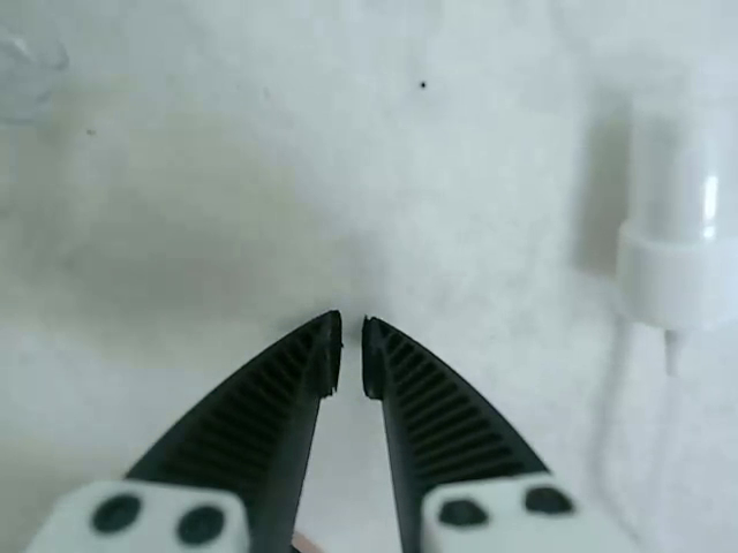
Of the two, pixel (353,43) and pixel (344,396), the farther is pixel (344,396).
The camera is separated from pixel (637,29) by five inches.
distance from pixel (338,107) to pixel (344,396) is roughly three inches
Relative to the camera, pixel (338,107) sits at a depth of five inches.
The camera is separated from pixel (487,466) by four inches.
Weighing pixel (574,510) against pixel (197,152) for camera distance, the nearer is pixel (574,510).
